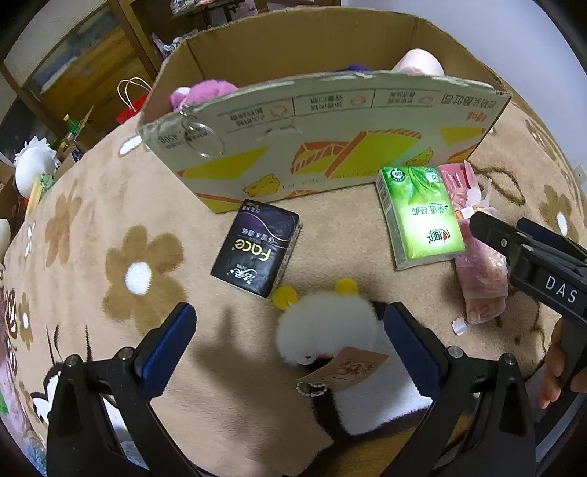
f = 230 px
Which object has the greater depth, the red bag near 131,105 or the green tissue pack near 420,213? the red bag
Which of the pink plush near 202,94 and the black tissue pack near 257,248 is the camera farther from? the black tissue pack
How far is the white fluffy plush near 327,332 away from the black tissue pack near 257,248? about 7.2 centimeters
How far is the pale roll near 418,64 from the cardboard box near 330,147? about 11.7 centimeters
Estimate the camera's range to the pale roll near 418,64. about 11.9 centimeters
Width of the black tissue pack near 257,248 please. about 4.8 centimeters
